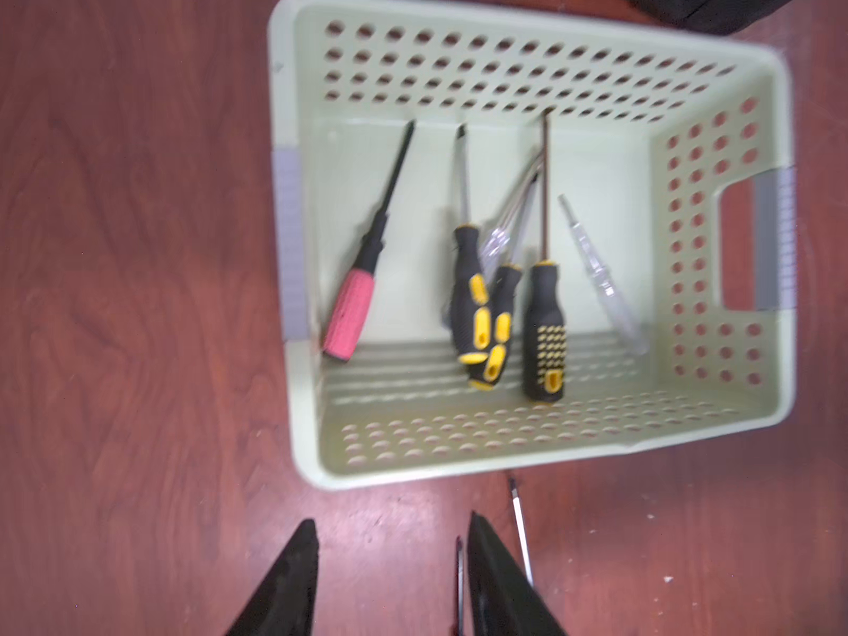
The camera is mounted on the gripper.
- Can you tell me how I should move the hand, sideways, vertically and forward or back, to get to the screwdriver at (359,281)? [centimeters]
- left: 2.4 centimetres, up: 0.7 centimetres, forward: 15.2 centimetres
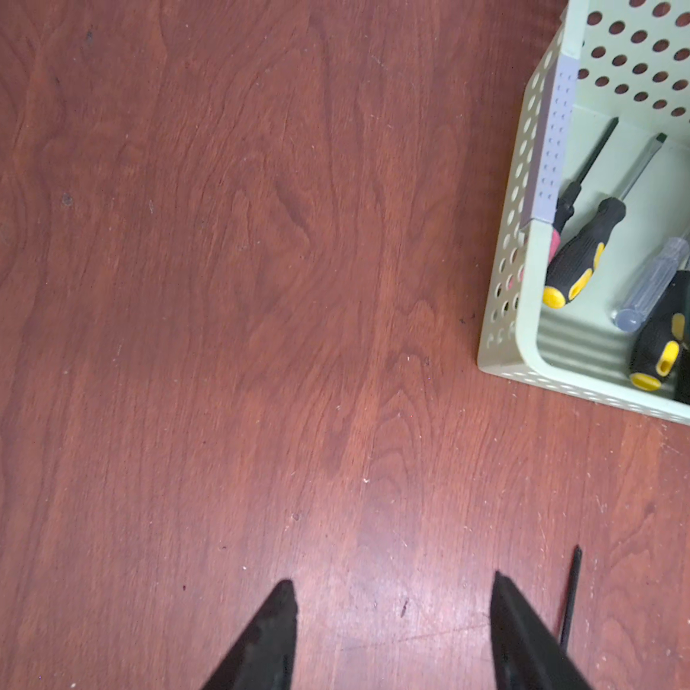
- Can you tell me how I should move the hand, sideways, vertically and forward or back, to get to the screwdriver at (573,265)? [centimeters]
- right: 11.2 centimetres, up: 2.4 centimetres, forward: 19.0 centimetres
